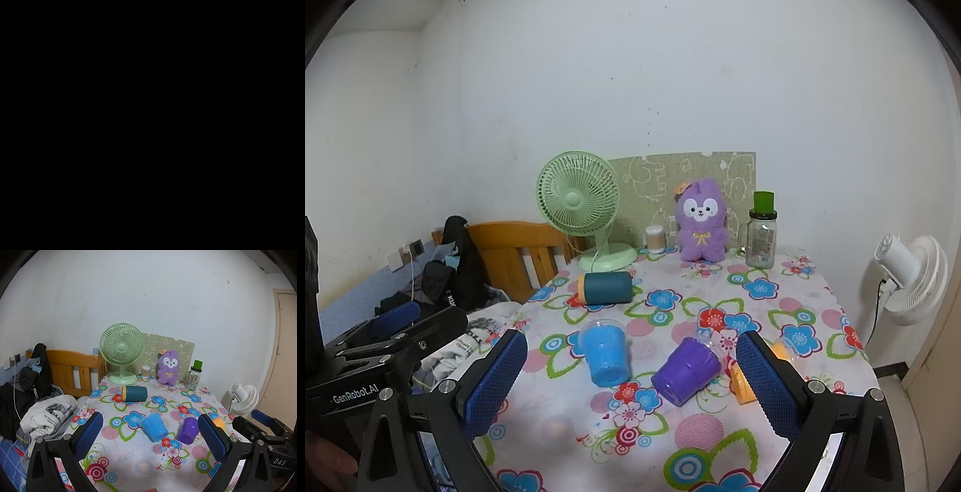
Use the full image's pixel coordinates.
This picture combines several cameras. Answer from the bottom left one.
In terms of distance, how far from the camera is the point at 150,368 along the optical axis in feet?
2.541

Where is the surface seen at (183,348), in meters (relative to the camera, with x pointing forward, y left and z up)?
(0.730, -0.232, 0.208)

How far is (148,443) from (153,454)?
0.129ft

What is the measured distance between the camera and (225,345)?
0.718m

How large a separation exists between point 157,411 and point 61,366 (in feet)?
2.583

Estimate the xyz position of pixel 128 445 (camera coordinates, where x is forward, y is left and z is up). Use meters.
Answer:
(0.286, 0.060, -0.189)

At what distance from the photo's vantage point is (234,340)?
699 mm

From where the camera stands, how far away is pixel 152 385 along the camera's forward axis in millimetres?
670

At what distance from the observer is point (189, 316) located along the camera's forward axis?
0.641 metres

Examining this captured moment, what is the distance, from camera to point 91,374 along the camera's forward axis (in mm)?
759

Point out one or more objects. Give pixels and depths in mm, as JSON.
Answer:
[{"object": "teal tumbler", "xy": [135, 393], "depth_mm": 476}, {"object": "white fan", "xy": [244, 400], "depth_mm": 674}, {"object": "purple plush toy", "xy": [168, 367], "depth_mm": 677}, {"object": "green desk fan", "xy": [122, 352], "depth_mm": 511}, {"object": "blue cup", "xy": [153, 427], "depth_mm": 309}, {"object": "green cap", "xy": [197, 365], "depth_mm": 635}]

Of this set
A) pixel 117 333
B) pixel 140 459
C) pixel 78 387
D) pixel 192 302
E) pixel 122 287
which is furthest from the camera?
pixel 78 387

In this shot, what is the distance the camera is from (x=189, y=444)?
1.008 feet

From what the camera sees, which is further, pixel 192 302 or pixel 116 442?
pixel 192 302

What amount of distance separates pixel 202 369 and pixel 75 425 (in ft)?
2.768

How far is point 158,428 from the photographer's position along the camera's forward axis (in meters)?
0.303

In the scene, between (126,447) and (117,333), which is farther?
(117,333)

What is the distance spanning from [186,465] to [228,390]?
91.7 centimetres
